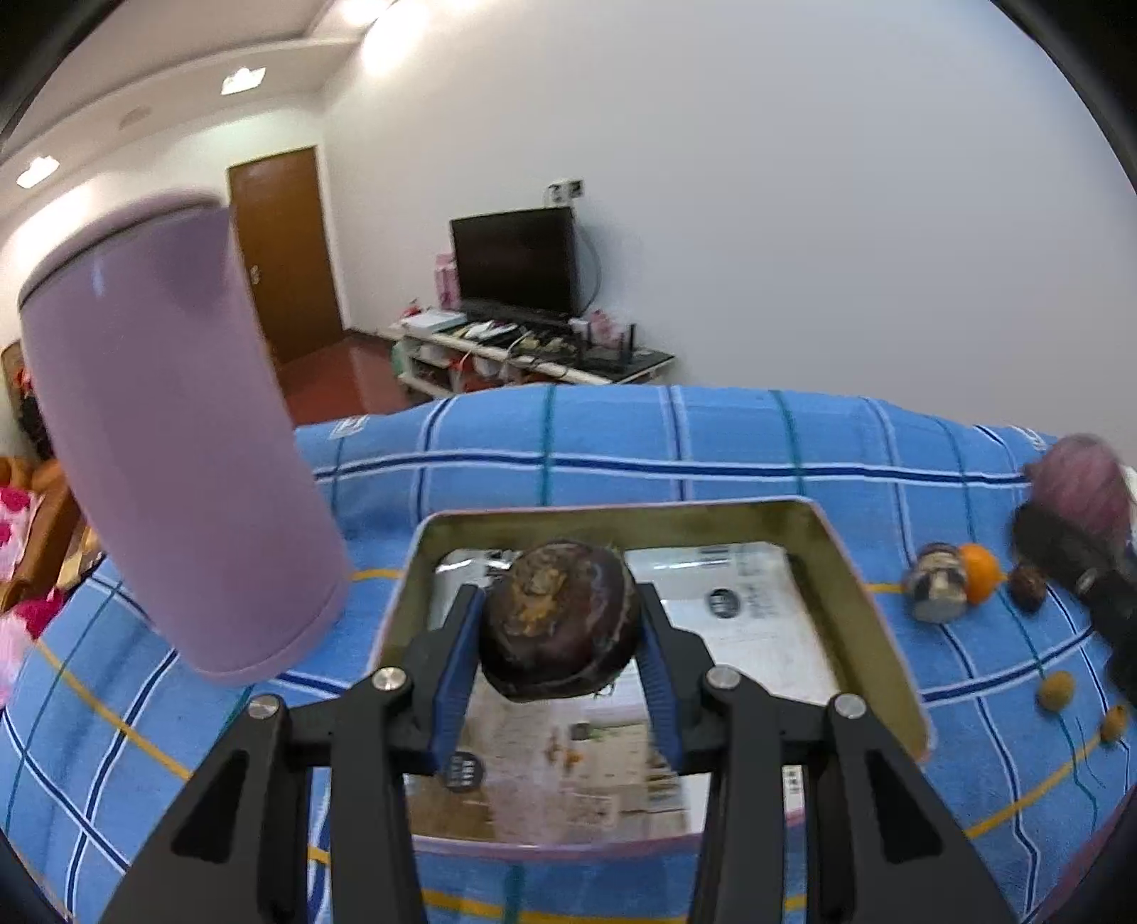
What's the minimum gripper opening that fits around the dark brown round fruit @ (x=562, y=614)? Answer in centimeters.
3.9 cm

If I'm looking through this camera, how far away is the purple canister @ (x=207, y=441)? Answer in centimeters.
13.4 cm

